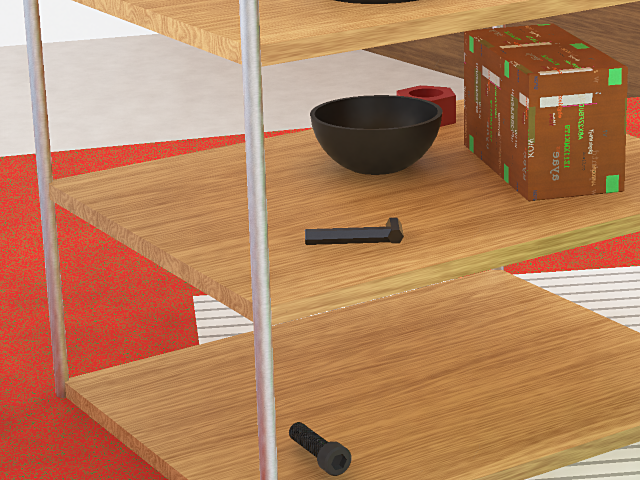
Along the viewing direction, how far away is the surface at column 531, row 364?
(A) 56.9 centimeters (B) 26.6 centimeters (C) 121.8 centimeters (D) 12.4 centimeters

C

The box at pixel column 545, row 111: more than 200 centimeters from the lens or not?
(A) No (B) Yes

A

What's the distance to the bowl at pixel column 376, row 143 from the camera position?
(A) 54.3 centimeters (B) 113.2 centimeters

B

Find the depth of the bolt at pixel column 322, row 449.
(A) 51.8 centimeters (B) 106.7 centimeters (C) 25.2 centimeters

B

